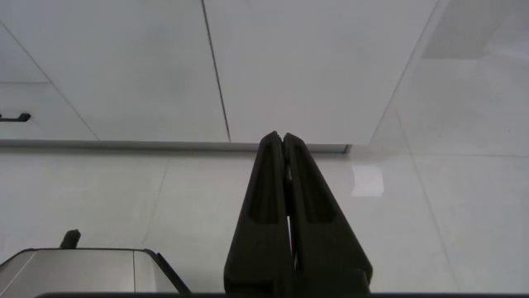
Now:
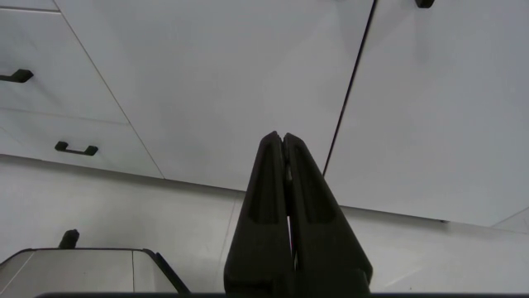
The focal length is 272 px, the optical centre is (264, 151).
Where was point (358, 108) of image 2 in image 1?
[217, 38]
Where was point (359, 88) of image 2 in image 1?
[209, 20]
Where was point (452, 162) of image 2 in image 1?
[310, 82]
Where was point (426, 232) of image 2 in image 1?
[331, 163]
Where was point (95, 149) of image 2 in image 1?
[28, 116]
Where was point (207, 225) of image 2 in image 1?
[141, 179]
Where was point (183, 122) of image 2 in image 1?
[92, 73]
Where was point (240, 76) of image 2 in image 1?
[120, 21]
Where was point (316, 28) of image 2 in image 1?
out of view
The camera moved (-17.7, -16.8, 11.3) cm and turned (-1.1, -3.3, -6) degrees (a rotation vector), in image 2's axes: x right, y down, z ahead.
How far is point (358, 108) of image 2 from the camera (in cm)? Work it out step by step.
Match in image 1: (217, 38)
Lens distortion: small
Without the rotation = (217, 38) rotated by (1.1, 3.3, 6) degrees = (245, 29)
Disparity in x = 245 - 358 = -113 px
Pixels from centre = 245 - 264 = -19 px
Depth = (focal length * move right - pixels from centre * move ahead) / disparity = (272 * (-17.7) - (-19) * 11.3) / (-113) = (-4814.4 - (-214.7)) / (-113) = -4599.7 / (-113) = 40.7 cm
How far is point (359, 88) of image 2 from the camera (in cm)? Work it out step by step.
Match in image 1: (209, 20)
Lens distortion: small
Without the rotation = (209, 20) rotated by (1.1, 3.3, 6) degrees = (239, 10)
Disparity in x = 239 - 359 = -120 px
Pixels from centre = 239 - 264 = -25 px
Depth = (focal length * move right - pixels from centre * move ahead) / disparity = (272 * (-17.7) - (-25) * 11.3) / (-120) = (-4814.4 - (-282.5)) / (-120) = -4531.9 / (-120) = 37.8 cm
